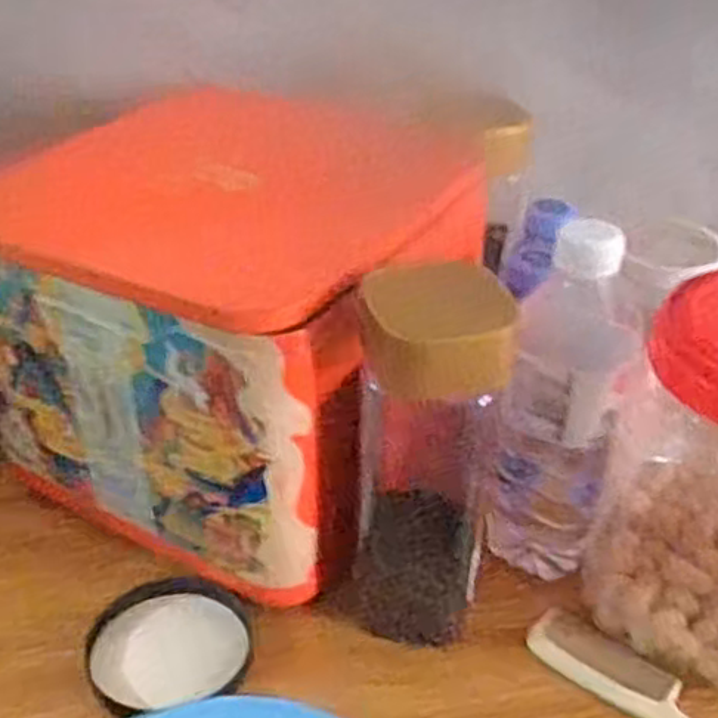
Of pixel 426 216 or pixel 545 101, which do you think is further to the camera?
pixel 545 101

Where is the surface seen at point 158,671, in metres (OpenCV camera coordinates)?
(-0.104, 0.163, 0.485)

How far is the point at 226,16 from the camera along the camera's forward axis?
0.630m

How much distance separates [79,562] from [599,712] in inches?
11.63

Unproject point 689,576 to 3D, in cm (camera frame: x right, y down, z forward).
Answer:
(18.1, 12.0, 50.5)

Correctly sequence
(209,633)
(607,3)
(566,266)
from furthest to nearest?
1. (607,3)
2. (209,633)
3. (566,266)

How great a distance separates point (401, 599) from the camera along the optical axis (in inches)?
19.40

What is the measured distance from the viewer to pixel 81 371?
480mm

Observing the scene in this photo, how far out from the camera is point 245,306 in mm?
413

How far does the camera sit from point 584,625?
0.505 m

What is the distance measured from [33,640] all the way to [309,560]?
15.3 centimetres

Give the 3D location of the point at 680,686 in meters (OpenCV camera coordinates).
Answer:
(0.167, 0.170, 0.478)

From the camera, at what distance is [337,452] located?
1.580ft

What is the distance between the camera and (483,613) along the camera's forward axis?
51.3 centimetres

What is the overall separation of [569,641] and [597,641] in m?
0.015

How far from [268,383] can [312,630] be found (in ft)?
0.513

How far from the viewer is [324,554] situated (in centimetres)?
50.3

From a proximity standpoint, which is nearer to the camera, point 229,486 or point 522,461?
point 229,486

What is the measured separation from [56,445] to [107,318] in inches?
4.79

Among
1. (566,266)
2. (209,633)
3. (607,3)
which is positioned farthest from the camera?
(607,3)

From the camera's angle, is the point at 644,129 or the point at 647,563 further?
the point at 644,129

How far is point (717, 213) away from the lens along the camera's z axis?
0.758m

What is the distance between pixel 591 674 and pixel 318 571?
154 millimetres
